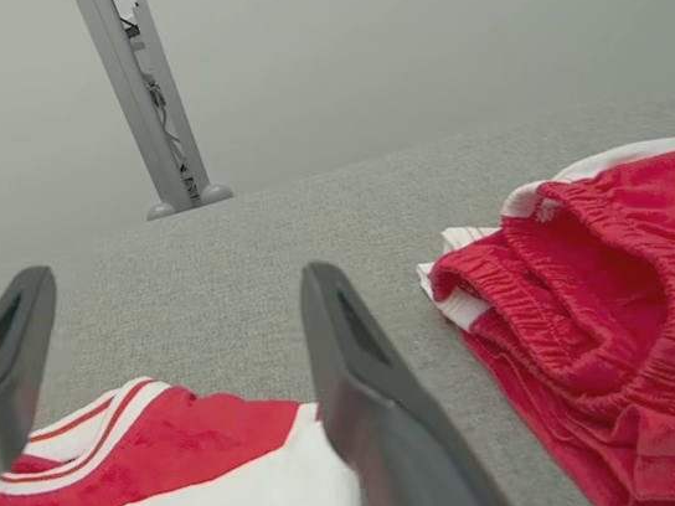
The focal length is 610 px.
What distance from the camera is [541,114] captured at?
445 mm

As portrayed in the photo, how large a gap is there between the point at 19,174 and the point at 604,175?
0.598 meters

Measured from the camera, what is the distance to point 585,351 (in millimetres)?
232

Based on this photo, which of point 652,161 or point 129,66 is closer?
point 652,161

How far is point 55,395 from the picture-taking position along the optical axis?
284 millimetres

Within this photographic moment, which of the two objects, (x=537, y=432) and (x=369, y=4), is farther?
(x=369, y=4)

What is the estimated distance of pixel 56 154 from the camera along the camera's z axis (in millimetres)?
643

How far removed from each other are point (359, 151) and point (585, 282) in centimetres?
49.0

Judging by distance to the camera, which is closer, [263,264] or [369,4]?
[263,264]

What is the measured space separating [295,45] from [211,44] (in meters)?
0.089

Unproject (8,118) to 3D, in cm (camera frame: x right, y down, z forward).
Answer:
(-35.7, -14.5, 60.7)

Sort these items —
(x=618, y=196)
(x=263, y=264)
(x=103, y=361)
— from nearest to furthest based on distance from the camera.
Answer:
(x=618, y=196)
(x=103, y=361)
(x=263, y=264)

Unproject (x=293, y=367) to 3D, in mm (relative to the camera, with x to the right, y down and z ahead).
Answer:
(-19, 49, 276)

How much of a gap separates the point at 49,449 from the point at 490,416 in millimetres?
173

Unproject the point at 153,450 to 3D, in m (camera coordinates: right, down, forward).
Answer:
(-0.068, 0.075, 0.231)

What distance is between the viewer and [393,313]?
0.295m

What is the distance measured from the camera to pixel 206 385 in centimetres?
27.4

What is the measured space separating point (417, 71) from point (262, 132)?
17.7cm

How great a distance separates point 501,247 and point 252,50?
446 millimetres

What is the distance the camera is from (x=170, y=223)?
1.364ft

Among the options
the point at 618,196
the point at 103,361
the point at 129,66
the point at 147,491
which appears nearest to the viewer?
the point at 147,491

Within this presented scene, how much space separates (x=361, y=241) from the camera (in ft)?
1.143

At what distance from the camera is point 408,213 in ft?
1.195
